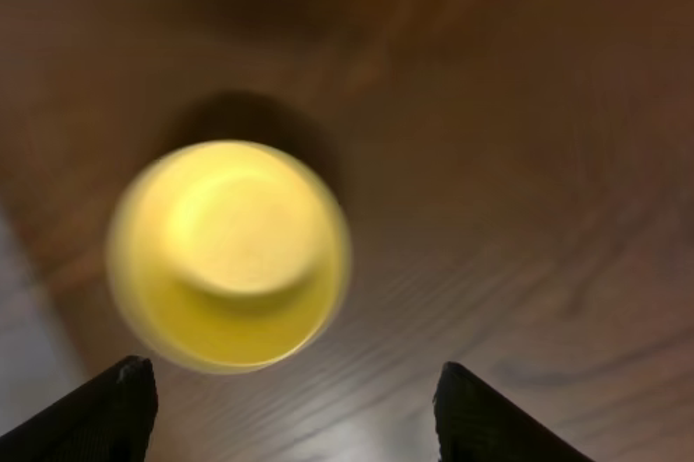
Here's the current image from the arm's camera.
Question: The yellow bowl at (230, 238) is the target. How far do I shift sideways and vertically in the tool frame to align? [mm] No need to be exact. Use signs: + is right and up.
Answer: [-38, -50]

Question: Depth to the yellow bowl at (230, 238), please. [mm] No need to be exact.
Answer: 281

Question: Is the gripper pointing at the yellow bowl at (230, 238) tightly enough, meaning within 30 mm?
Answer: no

